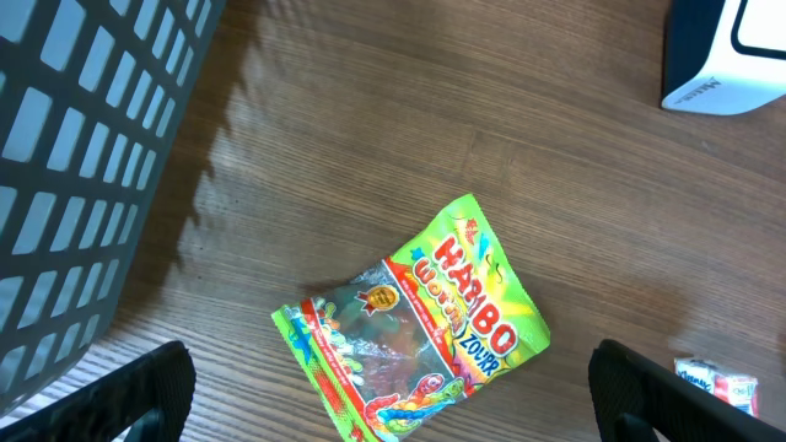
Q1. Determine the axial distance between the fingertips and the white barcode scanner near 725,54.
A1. 25.5 cm

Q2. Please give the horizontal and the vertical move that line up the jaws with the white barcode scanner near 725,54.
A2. 25.1 cm to the right; 5.5 cm up

